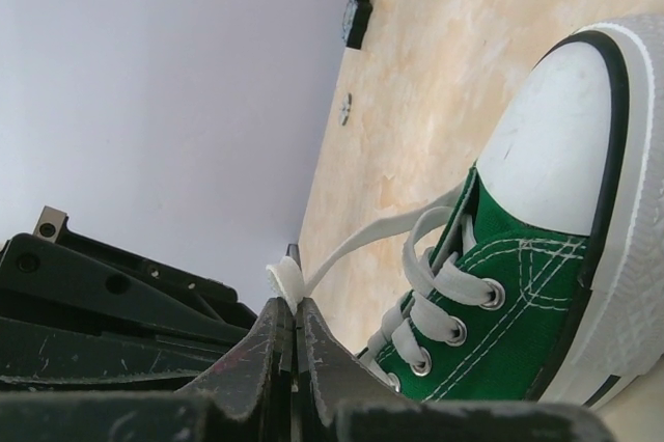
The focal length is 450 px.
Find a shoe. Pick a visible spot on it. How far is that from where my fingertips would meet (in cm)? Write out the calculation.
Where the fingertips would meet: at (294, 305), depth: about 14.9 cm
Shoe: at (540, 313), depth: about 12.4 cm
Ahead = object depth - fingertip depth = 12.4 - 14.9 = -2.5 cm
Right of the fingertips: about 6.9 cm
Down from the fingertips: about -0.1 cm
Straight-line distance = sqrt(ahead^2 + right^2 + down^2) = sqrt((-2.5)^2 + 6.9^2 + (-0.1)^2) = 7.3 cm
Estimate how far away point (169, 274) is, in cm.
20.3
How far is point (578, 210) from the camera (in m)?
0.113
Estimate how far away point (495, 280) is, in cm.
13.1
